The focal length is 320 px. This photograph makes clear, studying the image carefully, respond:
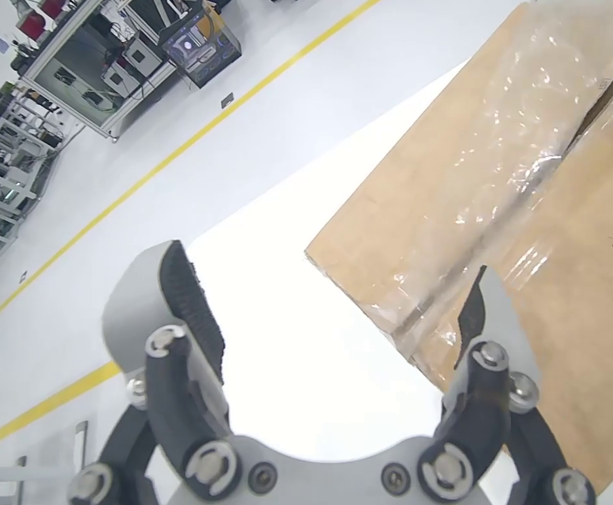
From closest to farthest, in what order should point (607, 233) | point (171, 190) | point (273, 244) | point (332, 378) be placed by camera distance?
point (607, 233), point (332, 378), point (273, 244), point (171, 190)

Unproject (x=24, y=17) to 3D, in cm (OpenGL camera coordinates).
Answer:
(-245.9, 204.3, -264.9)

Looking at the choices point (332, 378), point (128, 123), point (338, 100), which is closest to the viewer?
point (332, 378)

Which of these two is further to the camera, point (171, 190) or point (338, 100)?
point (171, 190)

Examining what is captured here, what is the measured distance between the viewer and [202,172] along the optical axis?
2.06 meters

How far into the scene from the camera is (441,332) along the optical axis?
195 millimetres

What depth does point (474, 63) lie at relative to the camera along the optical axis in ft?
0.88

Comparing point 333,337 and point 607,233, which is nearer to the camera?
point 607,233

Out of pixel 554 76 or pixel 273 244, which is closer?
pixel 554 76

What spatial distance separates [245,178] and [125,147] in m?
1.93

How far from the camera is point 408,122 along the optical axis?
0.49 m

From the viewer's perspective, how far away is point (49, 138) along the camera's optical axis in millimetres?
4455

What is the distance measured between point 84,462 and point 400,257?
2016mm

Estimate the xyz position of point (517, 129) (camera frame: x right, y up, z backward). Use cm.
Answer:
(16.0, 9.4, -22.2)

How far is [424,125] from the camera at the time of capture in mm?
272

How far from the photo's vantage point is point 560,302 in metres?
0.16

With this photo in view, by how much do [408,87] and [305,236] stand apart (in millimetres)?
1259

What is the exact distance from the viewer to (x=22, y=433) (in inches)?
76.95

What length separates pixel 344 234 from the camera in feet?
0.89

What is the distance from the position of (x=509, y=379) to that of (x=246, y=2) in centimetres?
396.5

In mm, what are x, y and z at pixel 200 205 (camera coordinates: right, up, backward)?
(-629, 280, -1912)

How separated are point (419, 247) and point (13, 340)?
11.695 feet

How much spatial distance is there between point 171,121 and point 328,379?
2862 millimetres
